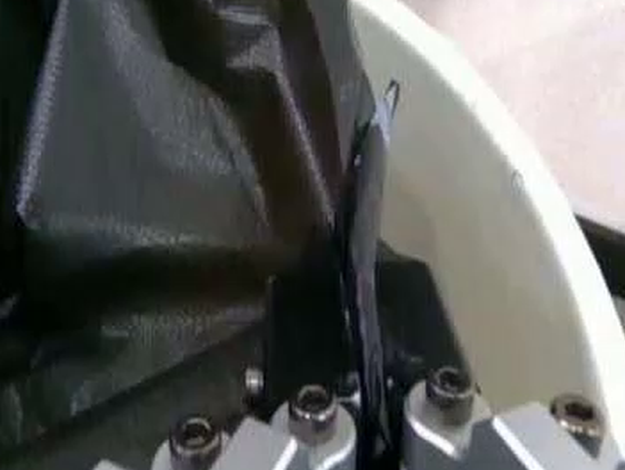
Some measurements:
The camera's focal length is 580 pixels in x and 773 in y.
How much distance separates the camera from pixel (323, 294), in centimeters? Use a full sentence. The distance between the lens and pixel (323, 294) is 11.5 centimeters.
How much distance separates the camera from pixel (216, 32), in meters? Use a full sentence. Pixel (216, 32) appears at a camera distance of 0.140 meters.
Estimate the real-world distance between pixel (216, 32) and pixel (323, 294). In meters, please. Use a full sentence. As the crow flies, pixel (216, 32) to pixel (323, 294) is 0.058 meters.
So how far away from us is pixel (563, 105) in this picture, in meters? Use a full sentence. From the viewpoint of this photo, pixel (563, 105) is 0.450 meters away.
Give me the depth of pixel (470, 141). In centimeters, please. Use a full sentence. Relative to the camera, pixel (470, 141) sits at a depth of 22.1 centimeters.
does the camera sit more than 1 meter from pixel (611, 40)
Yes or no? No
